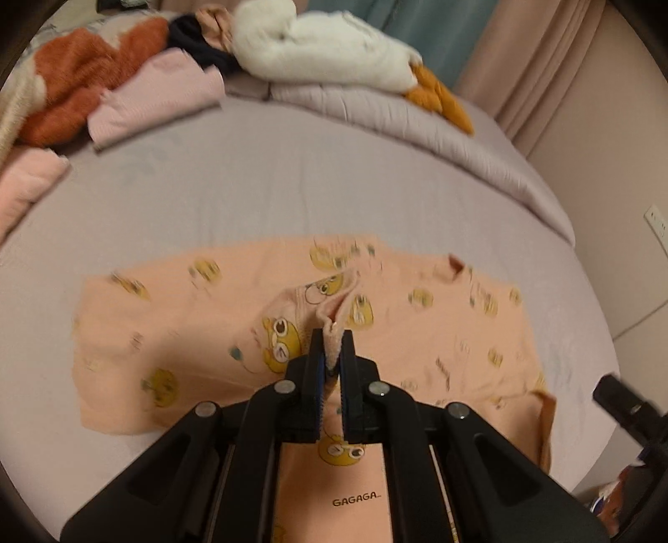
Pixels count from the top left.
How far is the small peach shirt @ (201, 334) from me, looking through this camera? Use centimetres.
Depth: 16.0 centimetres.
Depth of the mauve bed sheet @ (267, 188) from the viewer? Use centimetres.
Approximately 27.7 centimetres.
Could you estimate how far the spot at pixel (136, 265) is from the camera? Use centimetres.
It's 17.2 centimetres away.
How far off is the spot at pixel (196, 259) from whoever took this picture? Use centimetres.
The camera is 19.2 centimetres from the spot at pixel (196, 259).
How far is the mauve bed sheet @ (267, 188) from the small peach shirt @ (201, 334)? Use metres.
Straight line: 0.184 metres.
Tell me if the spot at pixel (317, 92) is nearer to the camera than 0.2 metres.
No.
